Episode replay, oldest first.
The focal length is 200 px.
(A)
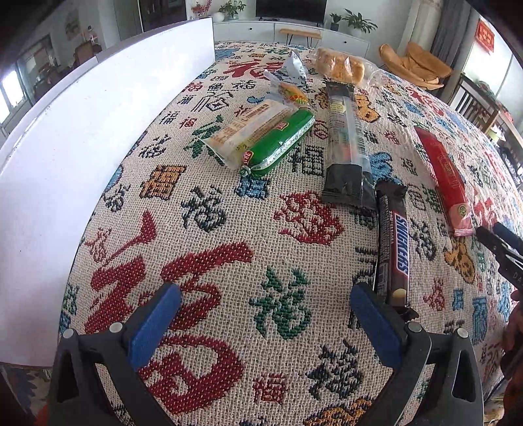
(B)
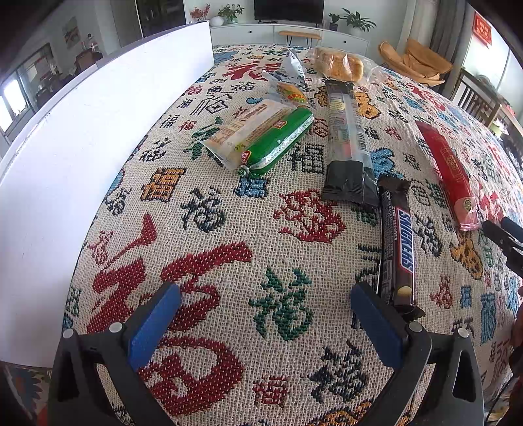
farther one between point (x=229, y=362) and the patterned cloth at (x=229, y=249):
the patterned cloth at (x=229, y=249)
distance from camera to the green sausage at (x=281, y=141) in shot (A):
14.1 cm
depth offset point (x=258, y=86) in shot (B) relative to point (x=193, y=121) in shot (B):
3.6 cm
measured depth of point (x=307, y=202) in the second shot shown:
13.8 cm
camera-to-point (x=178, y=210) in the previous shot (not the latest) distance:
13.4 cm
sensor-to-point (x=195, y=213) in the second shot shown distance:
13.4 cm
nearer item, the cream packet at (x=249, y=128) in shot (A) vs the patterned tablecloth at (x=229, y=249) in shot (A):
the patterned tablecloth
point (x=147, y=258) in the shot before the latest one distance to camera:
11.7 cm
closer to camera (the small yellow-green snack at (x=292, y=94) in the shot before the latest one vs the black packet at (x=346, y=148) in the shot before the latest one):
the black packet
